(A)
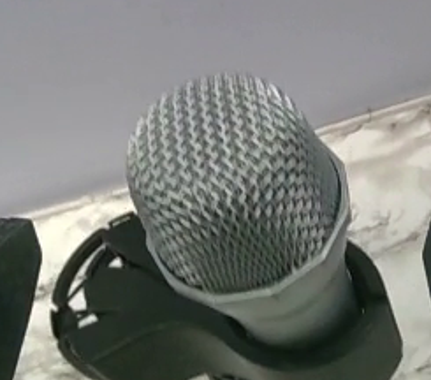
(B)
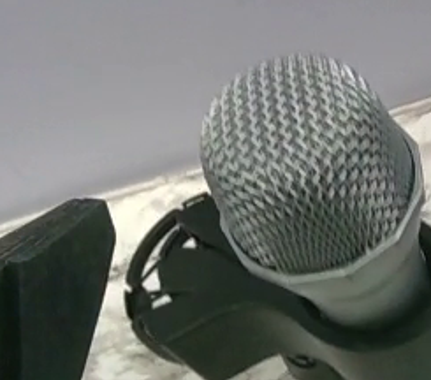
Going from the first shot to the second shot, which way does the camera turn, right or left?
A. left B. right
A. left
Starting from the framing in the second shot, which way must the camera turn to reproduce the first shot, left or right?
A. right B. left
A. right
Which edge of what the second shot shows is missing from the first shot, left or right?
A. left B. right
A. left
